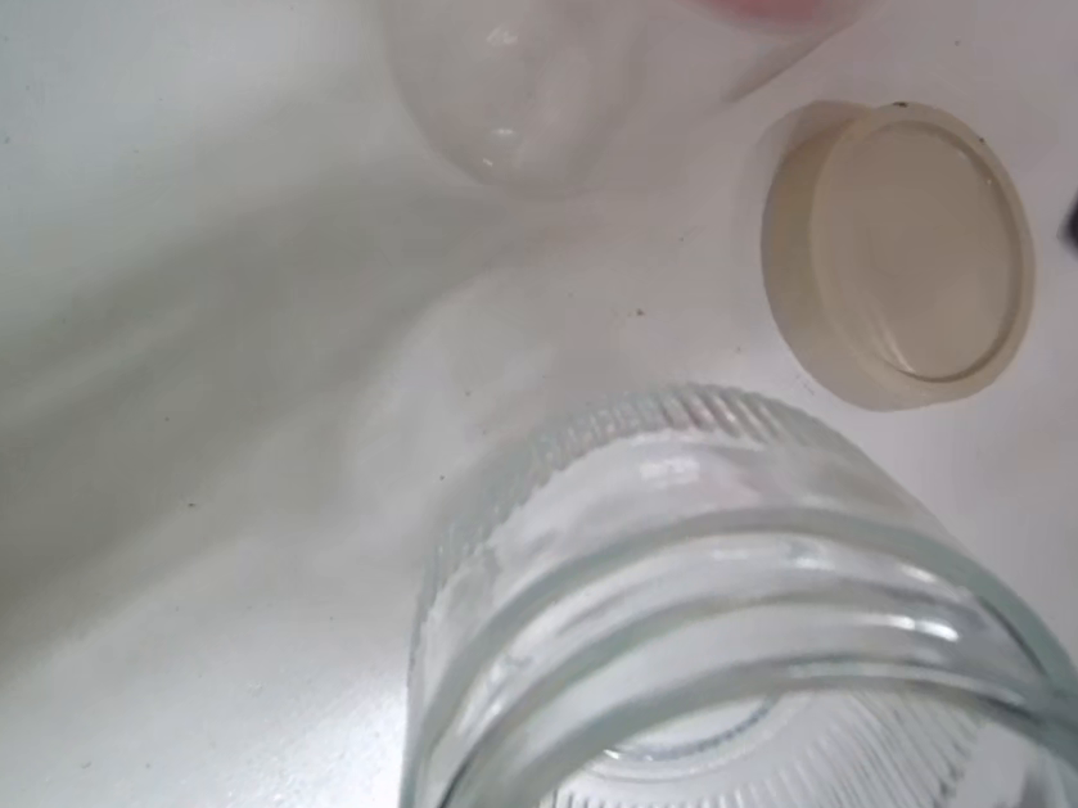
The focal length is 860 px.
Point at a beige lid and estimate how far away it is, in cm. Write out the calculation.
Pixel: (900, 243)
Edge pixels: (896, 408), (901, 105)
Size in the image = √((901 − 896)² + (408 − 105)²) = 303 px
Physical size ≈ 8.1 cm
Depth = focal length × physical size ÷ size in the image = 860 × 8.1 ÷ 303 = 23.0 cm
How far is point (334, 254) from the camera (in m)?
0.206
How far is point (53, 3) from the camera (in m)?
0.192
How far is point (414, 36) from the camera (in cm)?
21.7
